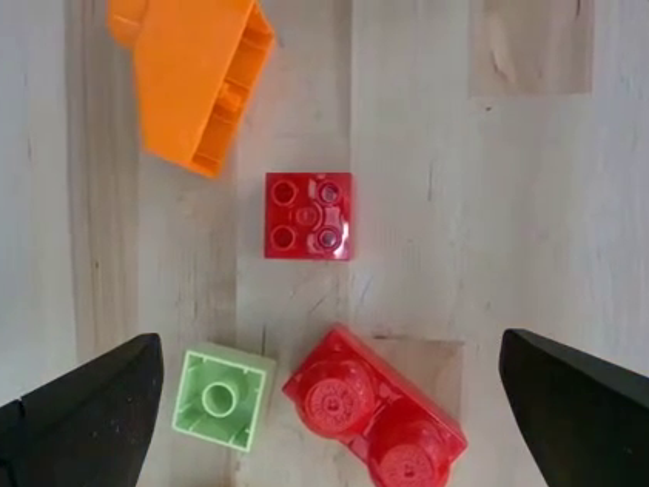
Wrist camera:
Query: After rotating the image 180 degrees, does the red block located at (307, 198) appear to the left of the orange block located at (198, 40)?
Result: Yes
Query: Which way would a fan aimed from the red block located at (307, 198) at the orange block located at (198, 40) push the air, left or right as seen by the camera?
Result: Left
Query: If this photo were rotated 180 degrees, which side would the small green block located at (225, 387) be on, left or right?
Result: Right
